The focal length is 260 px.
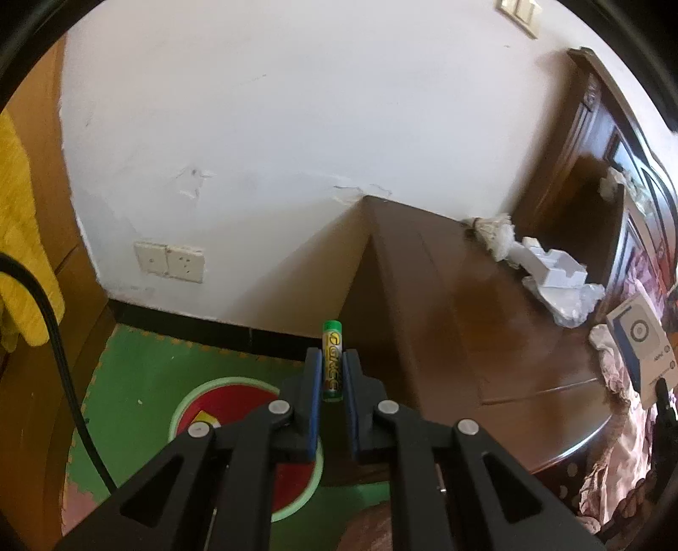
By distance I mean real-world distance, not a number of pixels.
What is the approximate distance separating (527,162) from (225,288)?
2.174 feet

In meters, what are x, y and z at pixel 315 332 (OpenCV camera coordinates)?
(-0.033, 0.106, 0.641)

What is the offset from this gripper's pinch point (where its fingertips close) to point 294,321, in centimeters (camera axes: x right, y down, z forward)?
(-8.2, 4.2, 48.4)

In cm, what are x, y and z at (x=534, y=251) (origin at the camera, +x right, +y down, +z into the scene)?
(33.4, -6.2, 32.0)

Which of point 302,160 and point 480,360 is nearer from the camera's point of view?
point 480,360

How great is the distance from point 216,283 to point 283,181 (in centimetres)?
27.6

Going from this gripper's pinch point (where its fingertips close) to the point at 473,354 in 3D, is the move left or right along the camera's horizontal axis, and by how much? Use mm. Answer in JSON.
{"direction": "right", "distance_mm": 133}

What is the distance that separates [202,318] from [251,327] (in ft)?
0.44

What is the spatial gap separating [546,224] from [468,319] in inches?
14.33

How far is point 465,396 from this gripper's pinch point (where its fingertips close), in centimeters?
12.7

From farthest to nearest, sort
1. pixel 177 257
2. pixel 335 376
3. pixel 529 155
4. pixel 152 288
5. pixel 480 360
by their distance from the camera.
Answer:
1. pixel 152 288
2. pixel 177 257
3. pixel 529 155
4. pixel 480 360
5. pixel 335 376

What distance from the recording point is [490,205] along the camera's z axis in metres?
0.39

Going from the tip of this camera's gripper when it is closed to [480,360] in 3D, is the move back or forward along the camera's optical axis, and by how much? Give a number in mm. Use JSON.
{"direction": "forward", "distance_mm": 73}

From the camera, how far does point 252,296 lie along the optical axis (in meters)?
0.56

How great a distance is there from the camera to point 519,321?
26.0 cm

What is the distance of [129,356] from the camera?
581mm

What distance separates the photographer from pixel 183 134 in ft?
1.00

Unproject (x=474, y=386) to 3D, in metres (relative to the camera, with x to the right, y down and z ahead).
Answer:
(0.122, 0.081, 0.181)

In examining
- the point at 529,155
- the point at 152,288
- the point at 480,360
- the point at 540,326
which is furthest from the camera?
the point at 152,288

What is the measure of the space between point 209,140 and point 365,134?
0.23 m

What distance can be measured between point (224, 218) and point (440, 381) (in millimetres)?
412

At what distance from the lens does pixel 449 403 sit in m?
0.17

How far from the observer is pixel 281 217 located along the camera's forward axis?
1.389 feet

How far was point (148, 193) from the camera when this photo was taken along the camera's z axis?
36.8 centimetres

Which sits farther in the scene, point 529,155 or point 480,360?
point 529,155

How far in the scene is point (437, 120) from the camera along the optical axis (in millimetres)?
299
